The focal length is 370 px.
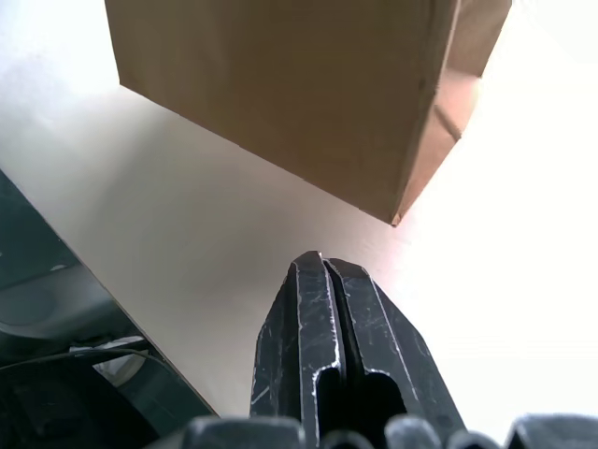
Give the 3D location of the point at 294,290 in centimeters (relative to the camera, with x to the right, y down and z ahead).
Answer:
(0.0, 1.3, 7.2)

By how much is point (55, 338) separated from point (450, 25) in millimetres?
470

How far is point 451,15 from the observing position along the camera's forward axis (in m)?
0.080

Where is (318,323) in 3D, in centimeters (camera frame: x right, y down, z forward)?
(0.4, 1.7, 6.4)

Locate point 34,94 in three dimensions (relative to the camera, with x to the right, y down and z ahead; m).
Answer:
(-0.196, -0.099, 0.274)

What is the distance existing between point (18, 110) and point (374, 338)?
0.319 m

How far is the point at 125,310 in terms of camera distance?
0.183 metres

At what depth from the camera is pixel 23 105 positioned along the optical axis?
0.271 meters

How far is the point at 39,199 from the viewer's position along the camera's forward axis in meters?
0.231

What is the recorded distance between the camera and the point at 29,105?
270mm

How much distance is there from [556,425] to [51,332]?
471 mm

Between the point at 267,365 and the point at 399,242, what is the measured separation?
0.368 feet

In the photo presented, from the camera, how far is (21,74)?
287mm

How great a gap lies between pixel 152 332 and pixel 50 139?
168 mm

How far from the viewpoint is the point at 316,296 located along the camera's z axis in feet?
0.229

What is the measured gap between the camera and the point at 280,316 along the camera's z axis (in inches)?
2.69

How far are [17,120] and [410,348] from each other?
317 millimetres

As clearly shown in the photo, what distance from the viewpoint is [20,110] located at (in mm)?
270
